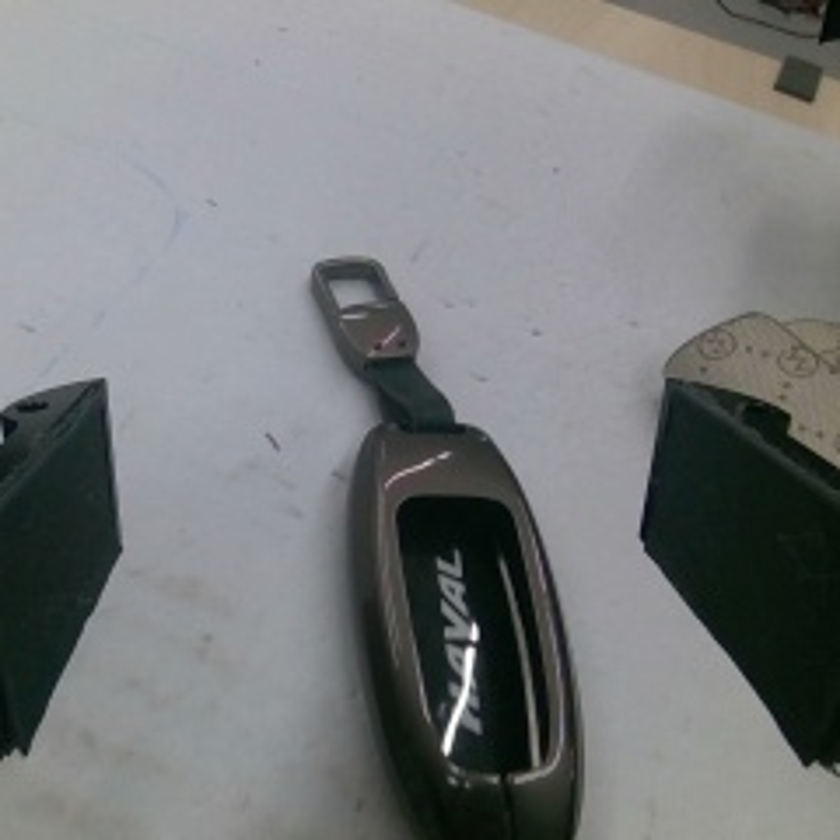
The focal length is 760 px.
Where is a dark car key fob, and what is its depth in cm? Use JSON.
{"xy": [456, 593], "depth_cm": 14.4}
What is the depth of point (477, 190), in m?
0.262
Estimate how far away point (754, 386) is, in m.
0.180
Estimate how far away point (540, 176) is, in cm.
27.3
